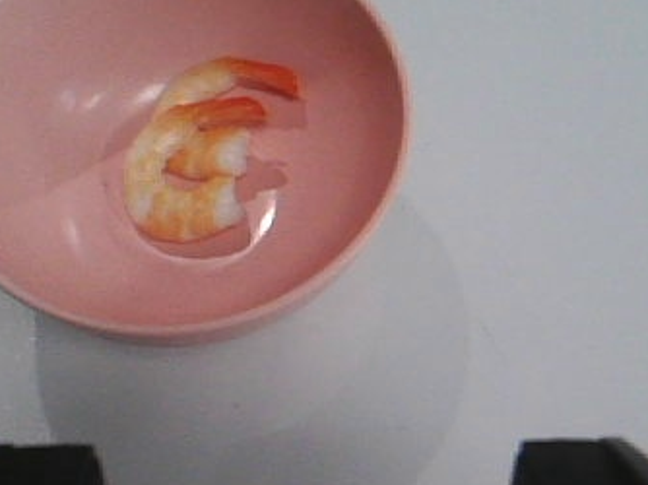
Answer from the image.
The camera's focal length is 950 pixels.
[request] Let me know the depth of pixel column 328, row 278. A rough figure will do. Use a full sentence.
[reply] Judging by eye, pixel column 328, row 278 is 10 in from the camera.
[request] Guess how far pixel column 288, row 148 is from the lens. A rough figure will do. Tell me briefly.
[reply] The depth of pixel column 288, row 148 is 12 in.
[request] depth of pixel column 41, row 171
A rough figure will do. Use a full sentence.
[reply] In camera coordinates, pixel column 41, row 171 has a depth of 12 in.
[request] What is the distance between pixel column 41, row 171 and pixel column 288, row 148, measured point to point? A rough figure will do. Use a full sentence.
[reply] As the crow flies, pixel column 41, row 171 to pixel column 288, row 148 is 3 in.
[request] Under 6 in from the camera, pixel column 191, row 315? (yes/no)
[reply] no
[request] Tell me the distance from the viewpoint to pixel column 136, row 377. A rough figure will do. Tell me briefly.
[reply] The scene depth at pixel column 136, row 377 is 12 in.
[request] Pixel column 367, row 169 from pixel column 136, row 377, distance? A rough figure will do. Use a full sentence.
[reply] As the crow flies, pixel column 367, row 169 to pixel column 136, row 377 is 4 in.
